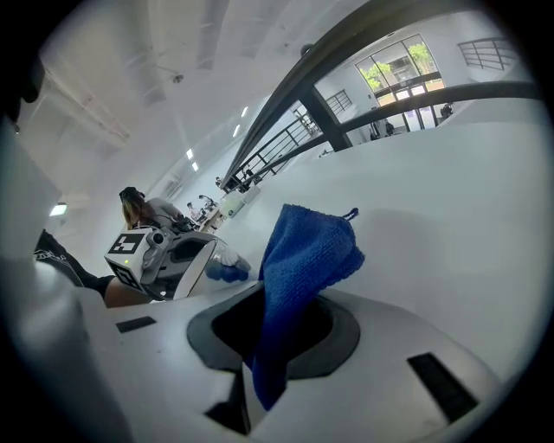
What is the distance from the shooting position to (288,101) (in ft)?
1.19

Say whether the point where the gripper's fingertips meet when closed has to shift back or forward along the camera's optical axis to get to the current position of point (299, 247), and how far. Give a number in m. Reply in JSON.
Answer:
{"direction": "back", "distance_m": 0.020}

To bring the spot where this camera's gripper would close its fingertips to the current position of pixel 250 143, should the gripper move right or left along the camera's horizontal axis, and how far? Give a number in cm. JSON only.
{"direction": "left", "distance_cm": 15.1}

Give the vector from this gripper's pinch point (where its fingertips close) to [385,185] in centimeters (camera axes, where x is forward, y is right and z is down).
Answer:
(3.3, 14.9, -9.7)

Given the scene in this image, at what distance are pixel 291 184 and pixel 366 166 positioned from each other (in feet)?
0.71

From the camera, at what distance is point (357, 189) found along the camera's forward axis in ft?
0.58

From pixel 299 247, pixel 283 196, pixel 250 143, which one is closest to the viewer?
pixel 299 247

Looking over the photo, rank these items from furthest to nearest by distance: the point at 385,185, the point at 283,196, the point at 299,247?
1. the point at 283,196
2. the point at 385,185
3. the point at 299,247

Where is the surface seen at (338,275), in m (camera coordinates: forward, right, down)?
(0.073, 0.038, 0.035)

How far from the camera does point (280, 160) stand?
702 mm

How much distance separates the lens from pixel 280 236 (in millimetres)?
103

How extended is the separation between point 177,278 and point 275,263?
0.15 metres

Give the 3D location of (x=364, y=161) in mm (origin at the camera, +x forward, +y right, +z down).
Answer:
(202, 160, -106)

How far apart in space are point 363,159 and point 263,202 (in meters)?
0.32

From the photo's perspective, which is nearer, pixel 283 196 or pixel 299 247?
pixel 299 247

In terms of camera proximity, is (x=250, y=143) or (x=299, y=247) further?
(x=250, y=143)

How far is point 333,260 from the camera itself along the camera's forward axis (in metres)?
0.07

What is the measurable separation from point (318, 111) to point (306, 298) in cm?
49.6

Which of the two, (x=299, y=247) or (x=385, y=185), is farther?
(x=385, y=185)

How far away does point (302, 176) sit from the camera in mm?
358

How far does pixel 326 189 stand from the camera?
23.3 centimetres

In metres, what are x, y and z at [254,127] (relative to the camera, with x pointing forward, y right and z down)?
(0.571, -0.115, -0.459)

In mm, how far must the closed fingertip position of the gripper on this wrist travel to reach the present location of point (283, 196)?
268

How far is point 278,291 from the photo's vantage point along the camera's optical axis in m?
0.07

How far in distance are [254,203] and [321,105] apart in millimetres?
414

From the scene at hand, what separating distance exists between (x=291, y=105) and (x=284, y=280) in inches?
21.32

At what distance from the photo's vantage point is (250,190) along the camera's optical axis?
57.4 centimetres
